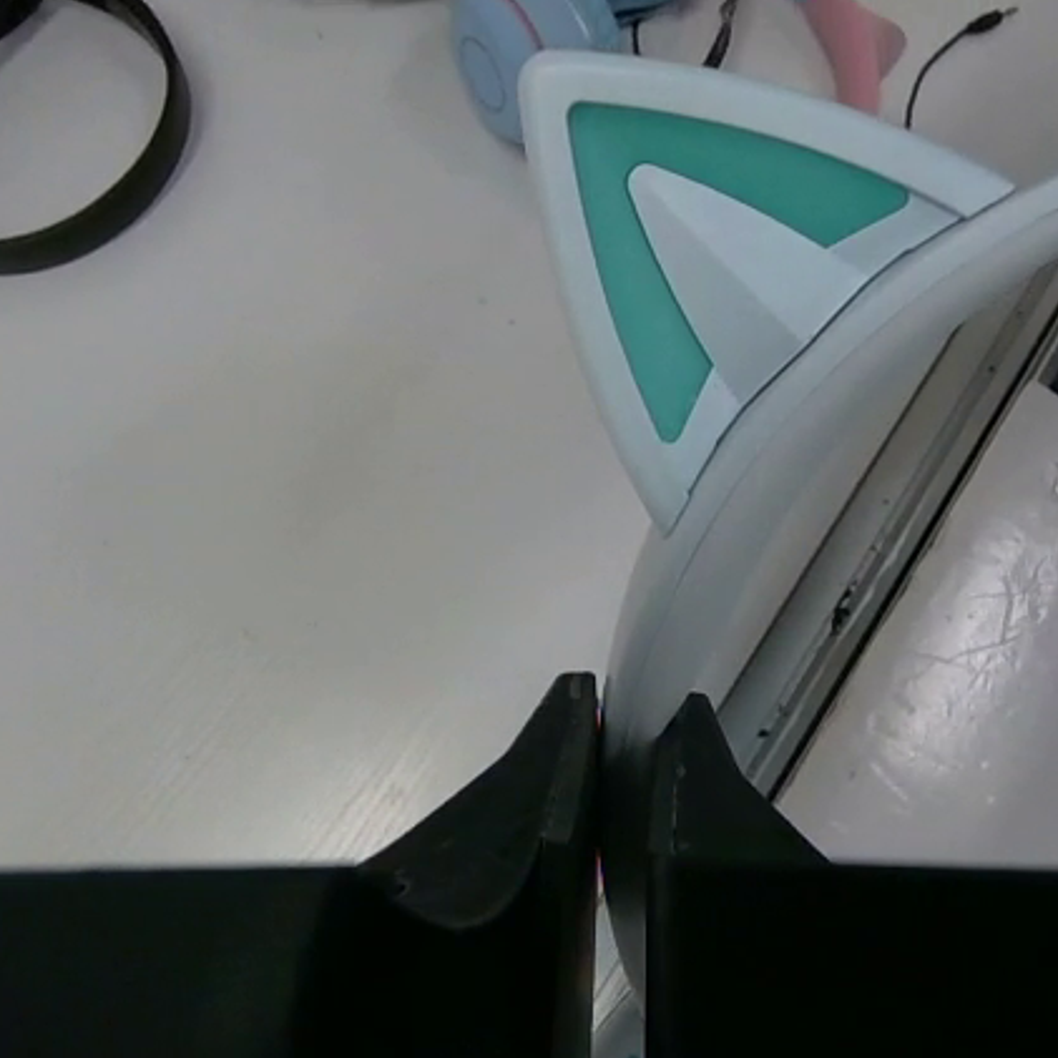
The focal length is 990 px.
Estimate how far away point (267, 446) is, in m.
0.433
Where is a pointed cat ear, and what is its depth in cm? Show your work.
Position in the image: (722, 209)
Opposite edges: (539, 56), (815, 336)
Size in pixels = √((815 - 539)² + (336 - 56)²) = 393 px
Physical size ≈ 4.1 cm
Depth = focal length · physical size / size in pixels = 990 · 4.1 / 393 = 10.3 cm
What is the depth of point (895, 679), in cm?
45.4
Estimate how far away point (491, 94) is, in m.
0.444
